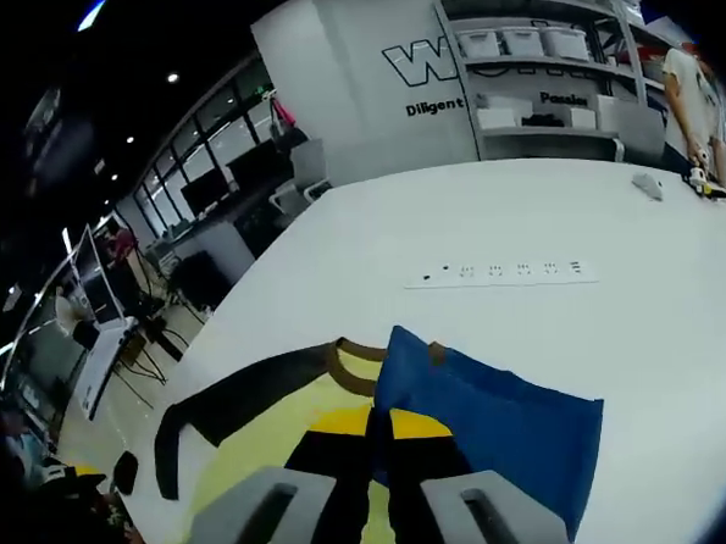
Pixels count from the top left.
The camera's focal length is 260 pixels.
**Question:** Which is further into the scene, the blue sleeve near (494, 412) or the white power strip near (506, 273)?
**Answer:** white power strip

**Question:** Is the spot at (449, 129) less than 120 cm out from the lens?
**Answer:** No.

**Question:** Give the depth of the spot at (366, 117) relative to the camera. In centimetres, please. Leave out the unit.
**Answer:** 216.5

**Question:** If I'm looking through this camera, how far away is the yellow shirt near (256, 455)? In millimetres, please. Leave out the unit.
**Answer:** 220

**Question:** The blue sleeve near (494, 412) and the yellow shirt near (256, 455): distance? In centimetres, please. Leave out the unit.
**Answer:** 25.6

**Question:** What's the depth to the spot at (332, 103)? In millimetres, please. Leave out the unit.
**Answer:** 1976

